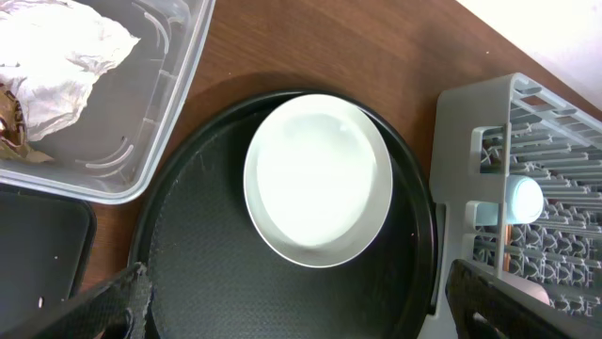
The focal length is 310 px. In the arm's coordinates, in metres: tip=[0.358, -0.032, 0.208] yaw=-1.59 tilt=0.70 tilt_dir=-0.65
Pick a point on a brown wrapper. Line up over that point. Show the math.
Brown wrapper: at (15, 150)
Where the gripper would land: (198, 223)
Gap right in the image: about -0.125 m
Gap up in the image: about 0.055 m
Image right, in the arm's axes = (cos(yaw), sin(yaw)) = (cos(-1.59), sin(-1.59)) = (-0.019, -1.000)
Image up, in the arm's axes = (-sin(yaw), cos(yaw)) = (1.000, -0.019)
Move = gap right * image right + gap up * image up = -0.125 * (-0.019, -1.000) + 0.055 * (1.000, -0.019) = (0.057, 0.124) m
New position = tip + move = (0.358, -0.032) + (0.057, 0.124) = (0.415, 0.092) m
Length of the move = sqrt(0.057^2 + 0.124^2) = 0.136 m
Lined up already (within 0.02 m)? 0.136 >= 0.02, so no
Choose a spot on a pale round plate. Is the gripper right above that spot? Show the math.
Pale round plate: at (318, 174)
Where the gripper would land: (198, 223)
Gap right in the image: about 0.130 m
Gap up in the image: about 0.052 m
Image right, in the arm's axes = (cos(yaw), sin(yaw)) = (cos(-1.59), sin(-1.59)) = (-0.019, -1.000)
Image up, in the arm's axes = (-sin(yaw), cos(yaw)) = (1.000, -0.019)
Move = gap right * image right + gap up * image up = 0.130 * (-0.019, -1.000) + 0.052 * (1.000, -0.019) = (0.050, -0.131) m
New position = tip + move = (0.358, -0.032) + (0.050, -0.131) = (0.408, -0.163) m
Length of the move = sqrt(0.050^2 + (-0.131)^2) = 0.140 m
Lined up (within 0.02 m)? 0.140 >= 0.02, so no
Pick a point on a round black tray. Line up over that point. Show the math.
Round black tray: at (232, 293)
Where the gripper would land: (198, 223)
Gap right in the image: about 0.034 m
Gap up in the image: about -0.069 m
Image right, in the arm's axes = (cos(yaw), sin(yaw)) = (cos(-1.59), sin(-1.59)) = (-0.019, -1.000)
Image up, in the arm's axes = (-sin(yaw), cos(yaw)) = (1.000, -0.019)
Move = gap right * image right + gap up * image up = 0.034 * (-0.019, -1.000) + (-0.069) * (1.000, -0.019) = (-0.070, -0.033) m
New position = tip + move = (0.358, -0.032) + (-0.070, -0.033) = (0.288, -0.065) m
Length of the move = sqrt((-0.070)^2 + (-0.033)^2) = 0.077 m
Lined up already (within 0.02 m)? 0.077 >= 0.02, so no
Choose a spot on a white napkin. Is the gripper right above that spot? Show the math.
White napkin: at (63, 43)
Where the gripper would land: (198, 223)
Gap right in the image: about -0.106 m
Gap up in the image: about 0.137 m
Image right, in the arm's axes = (cos(yaw), sin(yaw)) = (cos(-1.59), sin(-1.59)) = (-0.019, -1.000)
Image up, in the arm's axes = (-sin(yaw), cos(yaw)) = (1.000, -0.019)
Move = gap right * image right + gap up * image up = -0.106 * (-0.019, -1.000) + 0.137 * (1.000, -0.019) = (0.139, 0.103) m
New position = tip + move = (0.358, -0.032) + (0.139, 0.103) = (0.497, 0.071) m
Length of the move = sqrt(0.139^2 + 0.103^2) = 0.173 m
Lined up (within 0.02 m)? 0.173 >= 0.02, so no
